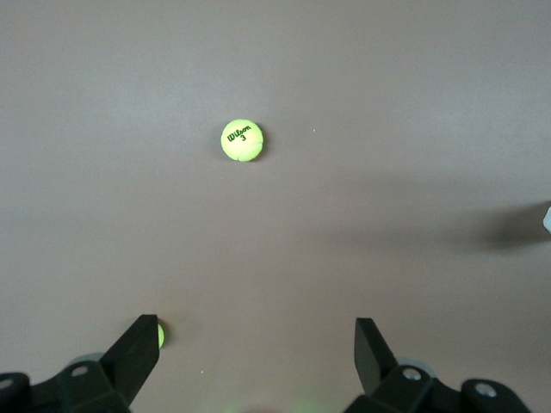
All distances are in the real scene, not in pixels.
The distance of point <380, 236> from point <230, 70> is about 40 cm.
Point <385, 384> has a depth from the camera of 10 cm.
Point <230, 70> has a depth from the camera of 57 cm.
